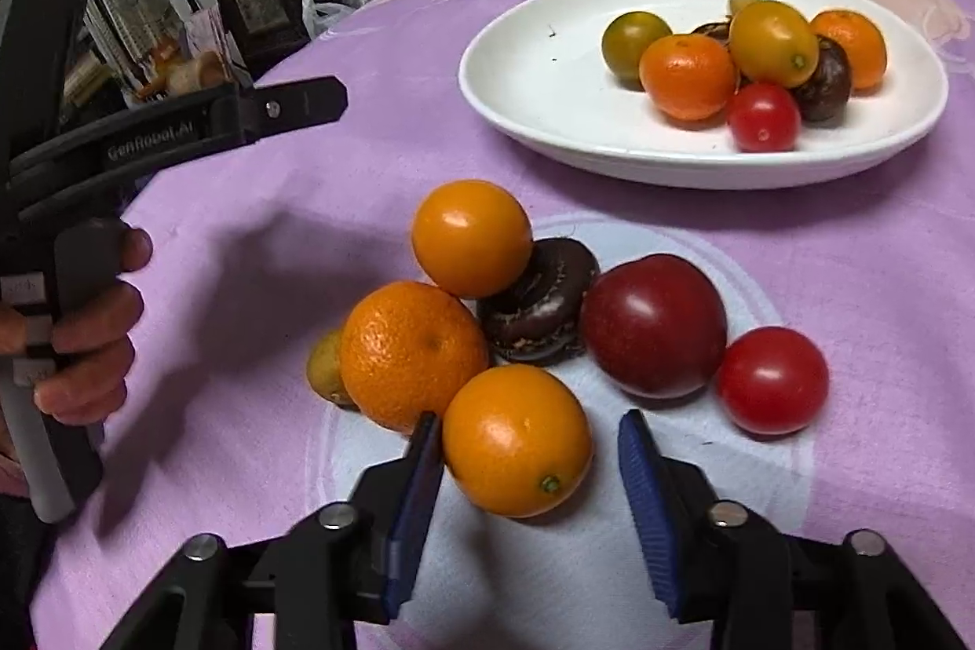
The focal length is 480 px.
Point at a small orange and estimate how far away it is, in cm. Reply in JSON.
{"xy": [516, 439], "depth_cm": 10.3}
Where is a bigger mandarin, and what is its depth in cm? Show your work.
Location: (414, 354)
Edge pixels: (355, 404), (458, 299)
Apparent span = √((458 − 355)² + (404 − 299)²) = 147 px
Real span ≈ 4.2 cm
Distance = focal length × real span / apparent span = 480 × 4.2 / 147 = 13.7 cm
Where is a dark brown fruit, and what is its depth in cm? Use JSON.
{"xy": [542, 303], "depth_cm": 13.9}
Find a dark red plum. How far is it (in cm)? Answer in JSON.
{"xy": [656, 325], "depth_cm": 11.3}
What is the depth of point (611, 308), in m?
0.12
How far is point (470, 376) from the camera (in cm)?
13.2
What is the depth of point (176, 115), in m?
0.10
